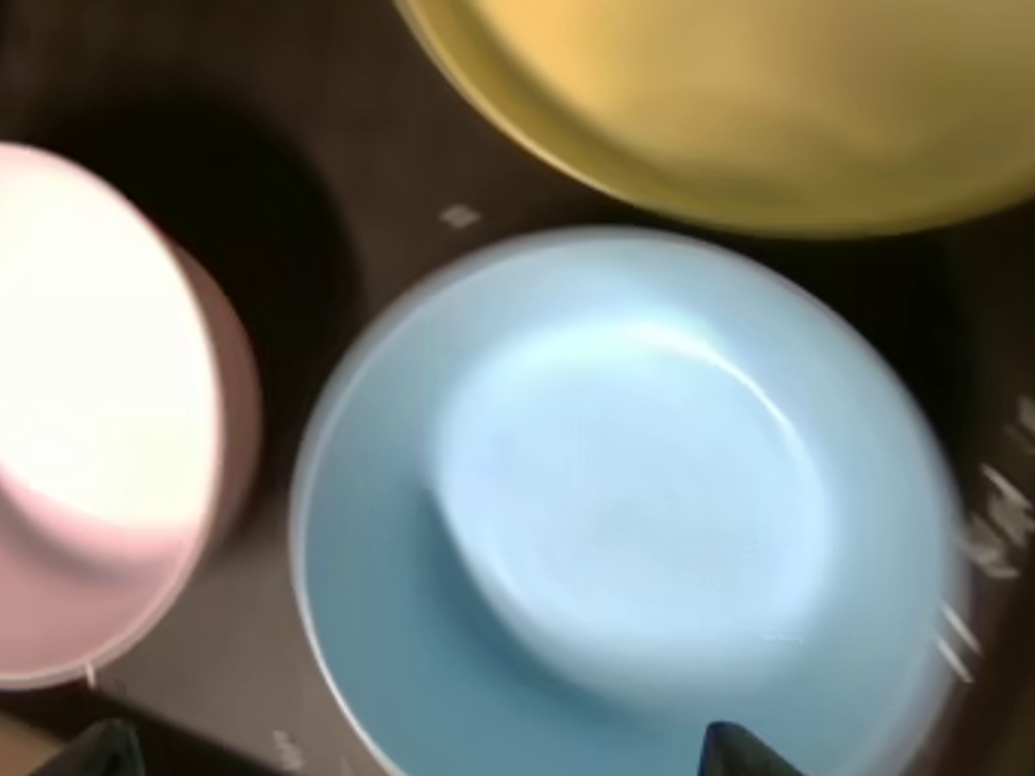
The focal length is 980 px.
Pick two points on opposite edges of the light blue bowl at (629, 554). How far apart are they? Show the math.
True size ≈ 12.2 cm
Opposite edges: (326, 678), (922, 421)
Size in pixels = √((922 − 326)² + (678 − 421)²) = 649 px
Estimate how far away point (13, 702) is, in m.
0.28
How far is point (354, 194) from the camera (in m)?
0.24
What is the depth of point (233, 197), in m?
0.25
